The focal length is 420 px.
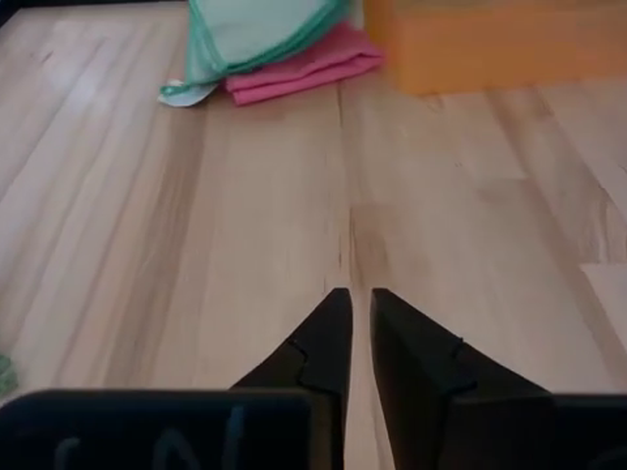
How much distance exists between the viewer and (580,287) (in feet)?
0.798

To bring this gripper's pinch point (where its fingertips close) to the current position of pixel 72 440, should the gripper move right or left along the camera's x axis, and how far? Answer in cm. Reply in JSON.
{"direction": "left", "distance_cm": 3.4}

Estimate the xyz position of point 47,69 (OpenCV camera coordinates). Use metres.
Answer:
(-0.269, -0.167, 0.435)

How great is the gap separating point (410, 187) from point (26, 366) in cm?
25.8

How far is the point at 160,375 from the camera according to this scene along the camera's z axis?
8.75 inches

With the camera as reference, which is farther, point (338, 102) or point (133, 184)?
point (338, 102)

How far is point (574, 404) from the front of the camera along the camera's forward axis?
3.4 centimetres

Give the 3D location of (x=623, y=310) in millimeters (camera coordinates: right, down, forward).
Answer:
(177, 43, 232)

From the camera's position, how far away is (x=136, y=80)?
414 mm

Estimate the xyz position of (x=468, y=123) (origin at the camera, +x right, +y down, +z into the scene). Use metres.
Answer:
(0.129, -0.093, 0.349)

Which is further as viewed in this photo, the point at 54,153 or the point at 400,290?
the point at 54,153

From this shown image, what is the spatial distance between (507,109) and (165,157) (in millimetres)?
289

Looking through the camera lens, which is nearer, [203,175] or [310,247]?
[310,247]

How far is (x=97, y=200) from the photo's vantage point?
308 mm

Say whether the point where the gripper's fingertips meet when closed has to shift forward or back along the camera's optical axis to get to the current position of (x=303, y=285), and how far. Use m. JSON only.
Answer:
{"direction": "forward", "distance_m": 0.145}

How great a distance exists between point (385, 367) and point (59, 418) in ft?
0.215

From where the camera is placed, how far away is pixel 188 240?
0.921 feet

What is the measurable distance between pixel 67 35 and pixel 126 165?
0.261 metres

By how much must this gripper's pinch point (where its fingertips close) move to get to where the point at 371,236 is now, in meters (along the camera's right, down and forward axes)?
(0.024, -0.019, 0.166)

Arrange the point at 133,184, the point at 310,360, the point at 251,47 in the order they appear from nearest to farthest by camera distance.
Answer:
the point at 310,360 → the point at 133,184 → the point at 251,47

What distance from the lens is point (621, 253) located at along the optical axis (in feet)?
0.845

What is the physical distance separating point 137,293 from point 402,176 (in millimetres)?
196

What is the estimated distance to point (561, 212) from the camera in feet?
0.926

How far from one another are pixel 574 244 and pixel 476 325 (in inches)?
3.72

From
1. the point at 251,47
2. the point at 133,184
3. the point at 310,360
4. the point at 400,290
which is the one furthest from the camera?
the point at 251,47

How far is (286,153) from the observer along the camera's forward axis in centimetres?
33.3

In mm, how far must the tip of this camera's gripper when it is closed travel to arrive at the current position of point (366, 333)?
129
